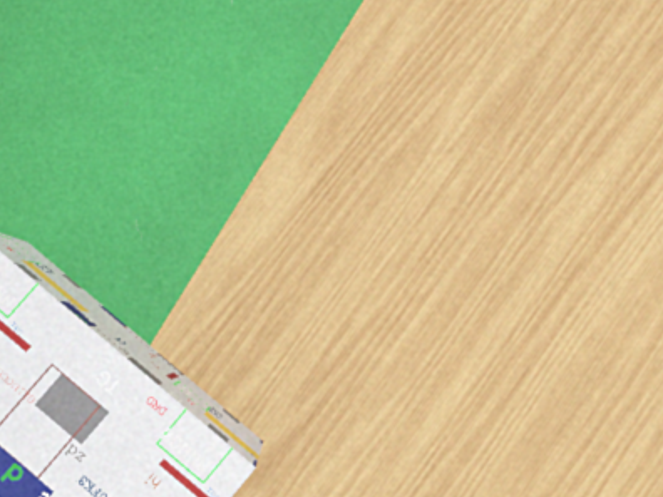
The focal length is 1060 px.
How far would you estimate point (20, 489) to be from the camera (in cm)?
36.8

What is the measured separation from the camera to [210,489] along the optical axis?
1.213 ft

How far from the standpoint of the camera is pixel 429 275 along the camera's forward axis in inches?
18.40

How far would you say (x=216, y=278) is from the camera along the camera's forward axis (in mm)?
464

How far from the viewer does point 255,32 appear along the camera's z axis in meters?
0.473

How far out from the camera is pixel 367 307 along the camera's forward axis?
0.465 metres

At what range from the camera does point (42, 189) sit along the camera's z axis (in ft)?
1.523

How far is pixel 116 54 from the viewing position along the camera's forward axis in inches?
18.50
